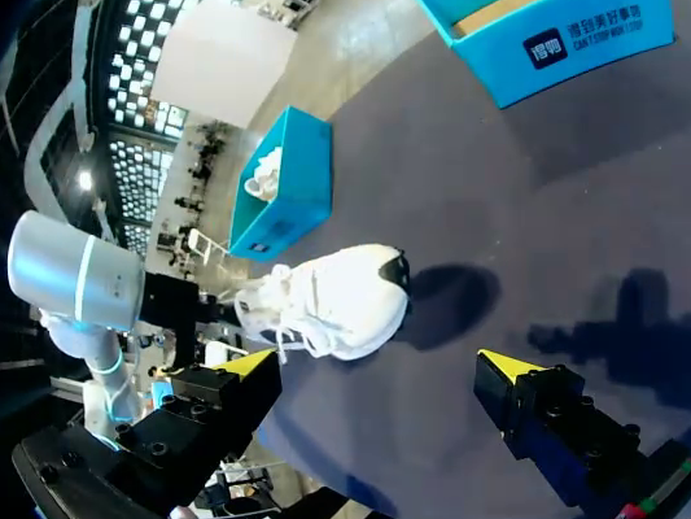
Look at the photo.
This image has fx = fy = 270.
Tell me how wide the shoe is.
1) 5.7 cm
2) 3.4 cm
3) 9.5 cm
3

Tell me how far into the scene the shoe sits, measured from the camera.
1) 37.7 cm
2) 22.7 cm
2

